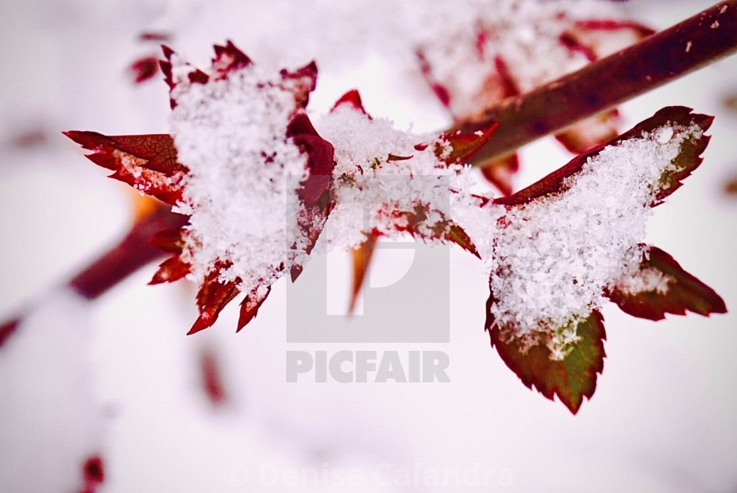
(1) Using depth, how far is the dark red foliage at (555,370) from the snow-covered leaf at (637,131)?
Solution: I get 2.6 cm.
(2) Give me the width of the dark red foliage at (555,370), please.
Solution: About 1.2 cm across.
(3) Estimate the distance from the camera to the dark red foliage at (555,370).
Solution: About 5.7 cm.
